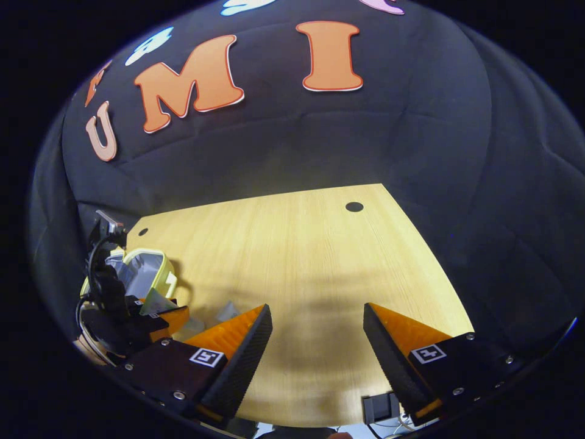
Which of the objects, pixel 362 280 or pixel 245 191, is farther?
pixel 245 191

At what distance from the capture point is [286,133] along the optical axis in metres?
0.54

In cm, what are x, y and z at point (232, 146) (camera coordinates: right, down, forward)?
(-19.3, -26.0, 56.7)

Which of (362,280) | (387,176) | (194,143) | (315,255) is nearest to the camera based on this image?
(362,280)

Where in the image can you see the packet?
(155, 302)

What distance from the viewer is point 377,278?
358mm

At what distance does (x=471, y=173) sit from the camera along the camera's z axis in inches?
16.39

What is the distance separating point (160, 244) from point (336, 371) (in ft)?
2.27

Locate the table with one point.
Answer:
(311, 244)

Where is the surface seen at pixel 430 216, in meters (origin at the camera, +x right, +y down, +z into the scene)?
(0.524, -0.019, 0.623)

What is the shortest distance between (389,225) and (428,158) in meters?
0.33

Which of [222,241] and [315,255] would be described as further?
[222,241]

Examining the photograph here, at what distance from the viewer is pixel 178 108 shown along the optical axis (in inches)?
16.93

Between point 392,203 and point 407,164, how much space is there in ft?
0.64

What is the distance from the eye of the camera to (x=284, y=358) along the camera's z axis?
25.5 centimetres

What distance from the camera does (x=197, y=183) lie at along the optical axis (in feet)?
2.21

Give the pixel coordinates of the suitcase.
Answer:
(144, 277)

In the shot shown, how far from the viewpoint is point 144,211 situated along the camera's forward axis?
768mm

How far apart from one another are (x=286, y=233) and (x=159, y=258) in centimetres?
37.5

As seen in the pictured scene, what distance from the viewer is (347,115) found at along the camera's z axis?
486mm

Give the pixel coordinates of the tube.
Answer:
(225, 311)
